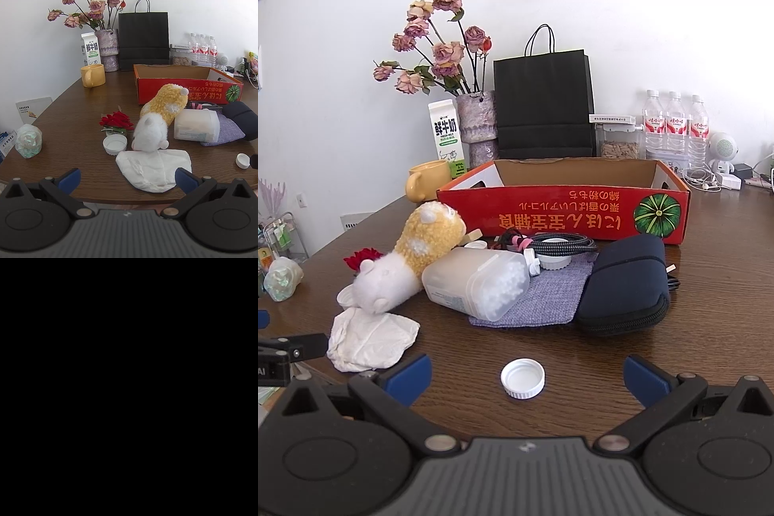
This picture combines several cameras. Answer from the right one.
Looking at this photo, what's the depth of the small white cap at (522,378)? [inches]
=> 7.5 in.
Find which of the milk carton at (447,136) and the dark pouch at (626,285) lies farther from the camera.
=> The milk carton.
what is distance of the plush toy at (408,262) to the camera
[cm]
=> 28.1 cm.
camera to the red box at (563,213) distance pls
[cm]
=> 35.3 cm.
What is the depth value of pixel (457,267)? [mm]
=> 257 mm.
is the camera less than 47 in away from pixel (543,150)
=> Yes.
